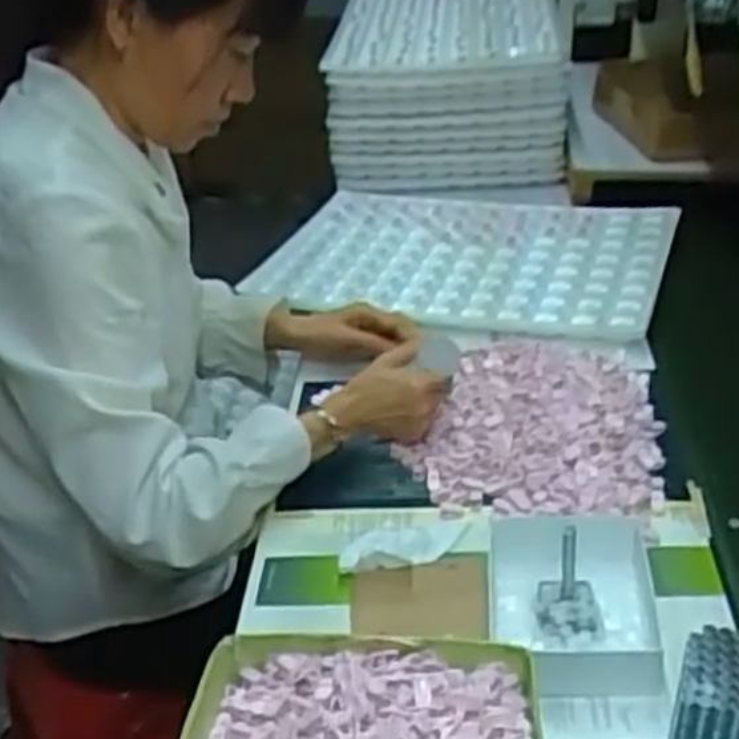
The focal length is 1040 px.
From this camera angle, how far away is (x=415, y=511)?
0.942 m

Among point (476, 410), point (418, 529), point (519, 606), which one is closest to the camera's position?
point (519, 606)

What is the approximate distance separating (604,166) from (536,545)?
683 mm

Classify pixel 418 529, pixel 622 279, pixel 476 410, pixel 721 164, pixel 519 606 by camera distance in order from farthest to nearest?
pixel 721 164 → pixel 622 279 → pixel 476 410 → pixel 418 529 → pixel 519 606

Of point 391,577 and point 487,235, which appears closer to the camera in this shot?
point 391,577

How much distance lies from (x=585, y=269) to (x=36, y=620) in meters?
0.730

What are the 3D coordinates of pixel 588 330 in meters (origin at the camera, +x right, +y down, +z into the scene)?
(0.242, -0.044, 1.141)

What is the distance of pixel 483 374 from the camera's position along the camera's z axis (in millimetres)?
1077

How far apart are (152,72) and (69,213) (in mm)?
150

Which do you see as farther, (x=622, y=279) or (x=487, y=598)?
(x=622, y=279)

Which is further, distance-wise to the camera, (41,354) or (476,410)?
(476,410)

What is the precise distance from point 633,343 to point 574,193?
0.347 m

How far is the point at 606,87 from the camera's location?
4.761ft

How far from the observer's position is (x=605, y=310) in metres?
1.166

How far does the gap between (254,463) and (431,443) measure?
18.0 cm

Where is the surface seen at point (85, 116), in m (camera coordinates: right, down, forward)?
(-0.251, -0.224, 0.939)

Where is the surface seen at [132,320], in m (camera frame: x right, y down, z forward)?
(-0.201, -0.041, 0.893)

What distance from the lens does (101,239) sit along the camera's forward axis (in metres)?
0.873

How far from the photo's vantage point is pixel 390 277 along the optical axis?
4.384ft

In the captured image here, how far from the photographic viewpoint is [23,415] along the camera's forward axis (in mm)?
915

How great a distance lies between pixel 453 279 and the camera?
1.285 metres

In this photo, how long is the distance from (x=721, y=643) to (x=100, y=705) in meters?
0.745

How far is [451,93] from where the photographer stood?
4.679 feet
